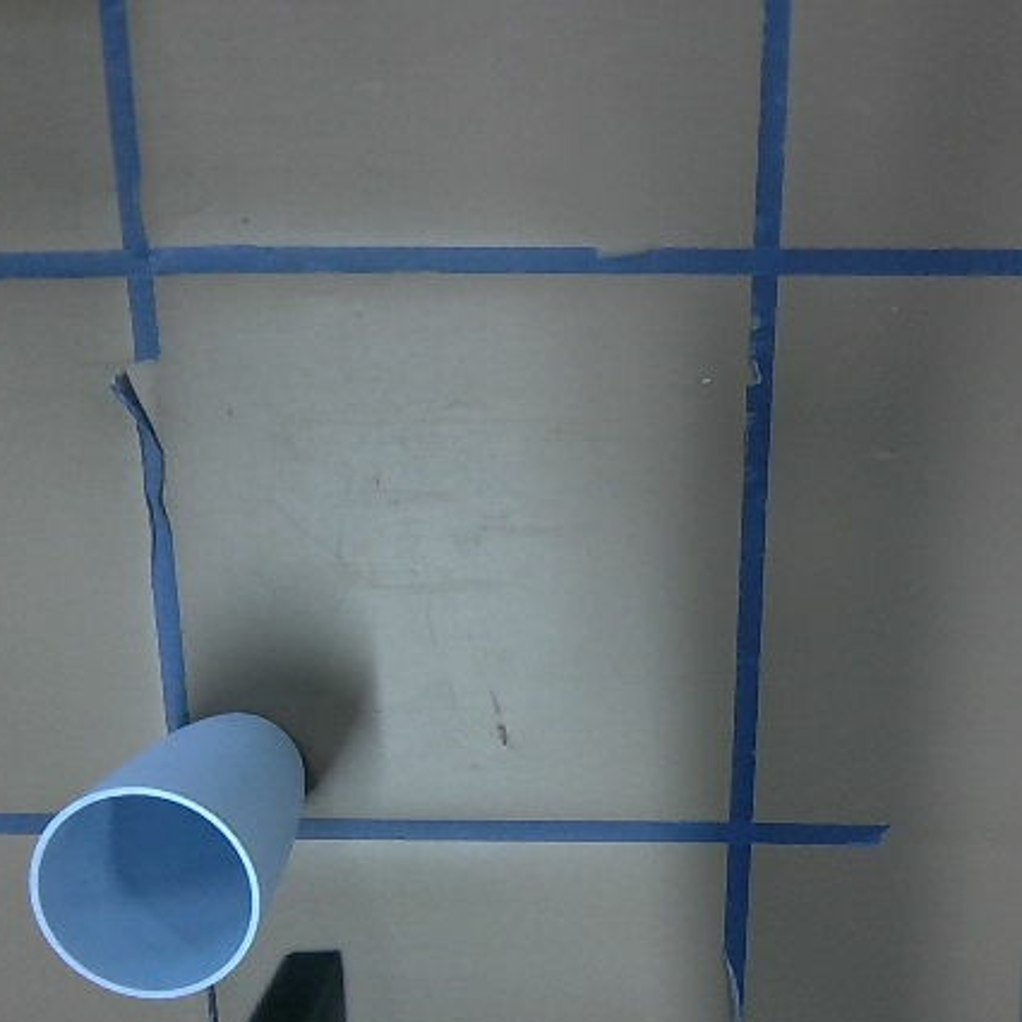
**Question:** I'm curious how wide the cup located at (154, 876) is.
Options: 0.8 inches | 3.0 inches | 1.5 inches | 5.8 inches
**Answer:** 3.0 inches

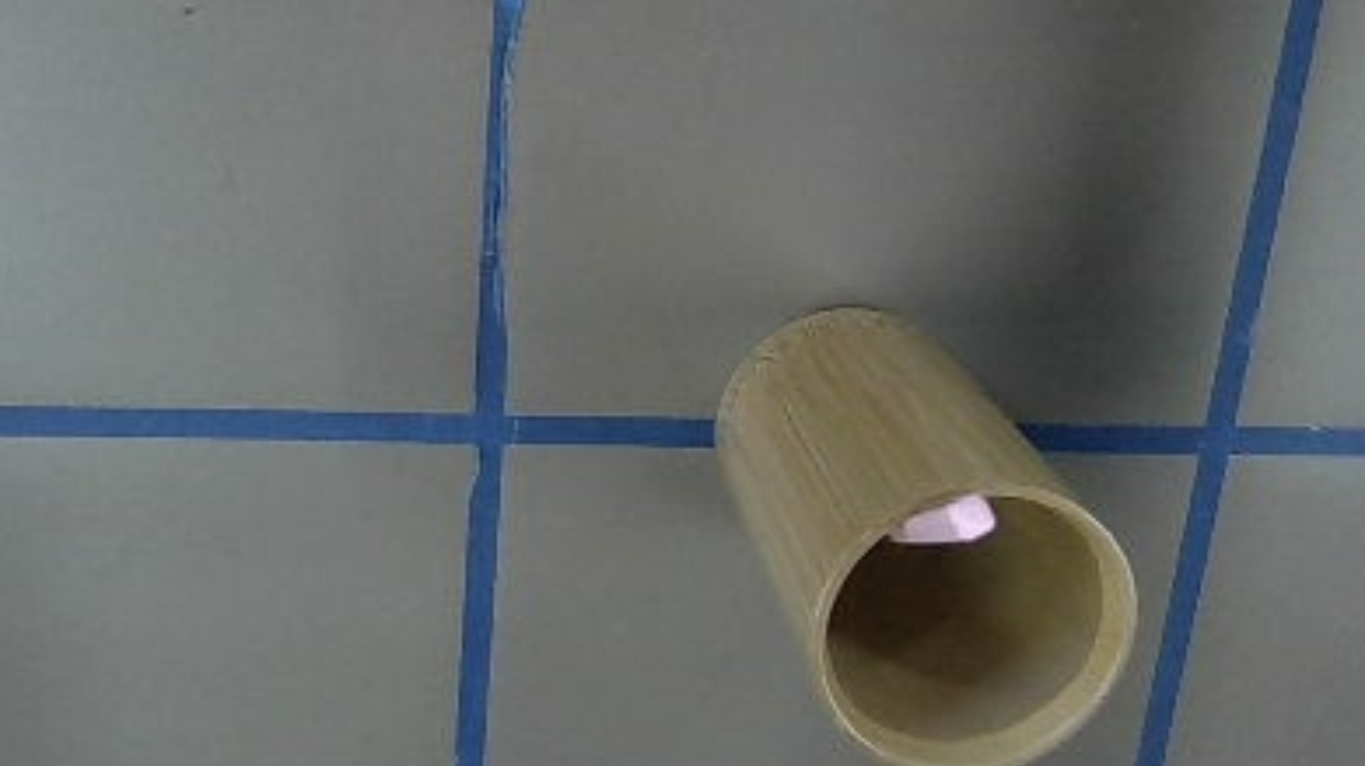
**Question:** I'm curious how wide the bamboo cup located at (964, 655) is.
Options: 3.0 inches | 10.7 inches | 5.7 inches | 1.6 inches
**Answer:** 3.0 inches

